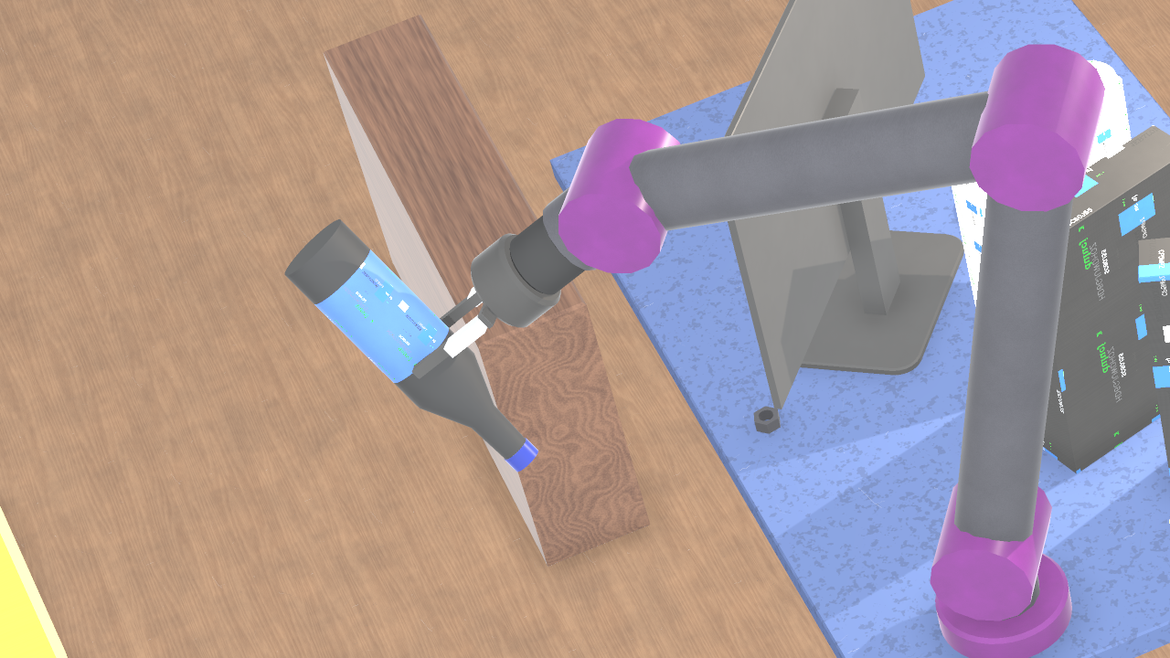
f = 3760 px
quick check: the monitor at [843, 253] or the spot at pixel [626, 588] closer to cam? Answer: monitor at [843, 253]
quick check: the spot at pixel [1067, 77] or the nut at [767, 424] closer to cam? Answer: spot at pixel [1067, 77]
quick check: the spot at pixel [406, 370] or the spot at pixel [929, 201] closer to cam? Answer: spot at pixel [406, 370]
